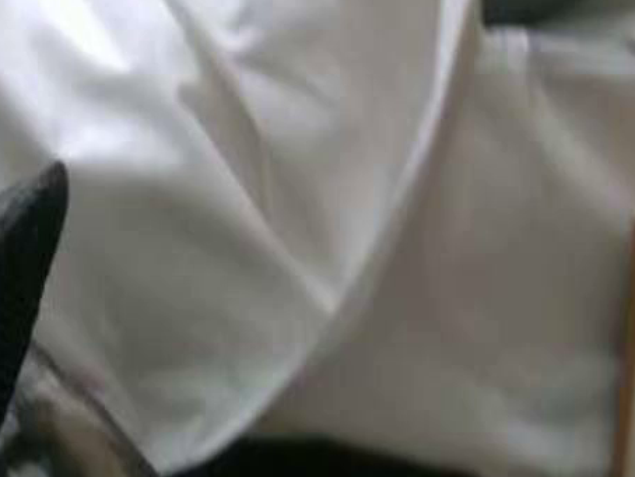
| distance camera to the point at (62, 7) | 32.3 centimetres |
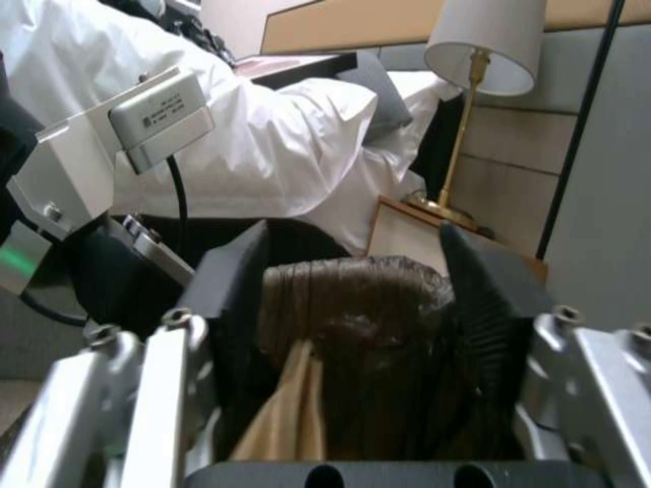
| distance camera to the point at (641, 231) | 69.2 centimetres |
